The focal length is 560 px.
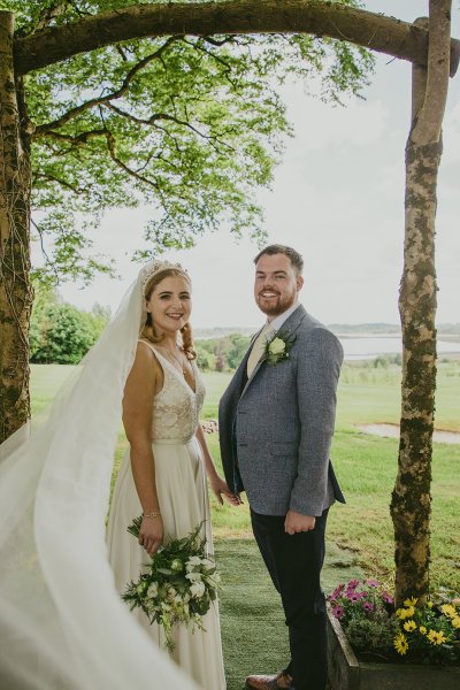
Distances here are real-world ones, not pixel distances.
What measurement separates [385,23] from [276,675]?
357 centimetres

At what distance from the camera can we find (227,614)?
13.3ft

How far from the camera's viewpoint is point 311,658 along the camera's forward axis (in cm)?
278

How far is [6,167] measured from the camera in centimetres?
336

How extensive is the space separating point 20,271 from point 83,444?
172 centimetres

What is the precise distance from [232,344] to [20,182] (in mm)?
3917

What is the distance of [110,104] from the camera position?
263 inches

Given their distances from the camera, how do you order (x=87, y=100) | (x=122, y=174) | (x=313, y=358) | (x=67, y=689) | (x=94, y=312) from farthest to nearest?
(x=94, y=312) > (x=122, y=174) > (x=87, y=100) > (x=313, y=358) > (x=67, y=689)

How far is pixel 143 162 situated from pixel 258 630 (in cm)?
601

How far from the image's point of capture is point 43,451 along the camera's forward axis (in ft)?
7.20

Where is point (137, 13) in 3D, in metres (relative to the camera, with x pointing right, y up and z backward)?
(-0.54, 1.95, -3.32)

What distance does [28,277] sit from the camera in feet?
11.5

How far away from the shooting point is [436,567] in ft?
17.1

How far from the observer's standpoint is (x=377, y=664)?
2.71 metres

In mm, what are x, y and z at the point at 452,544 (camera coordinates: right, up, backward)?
(2341, -2099, -5930)

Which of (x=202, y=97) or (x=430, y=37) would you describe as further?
(x=202, y=97)

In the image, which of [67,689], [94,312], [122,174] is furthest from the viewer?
[94,312]

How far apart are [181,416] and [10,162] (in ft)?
6.14

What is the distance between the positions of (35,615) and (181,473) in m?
1.63

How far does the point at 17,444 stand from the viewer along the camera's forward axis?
267 centimetres

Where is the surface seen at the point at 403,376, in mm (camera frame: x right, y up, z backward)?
(900, -165, -2932)

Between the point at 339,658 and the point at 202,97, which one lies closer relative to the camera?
the point at 339,658
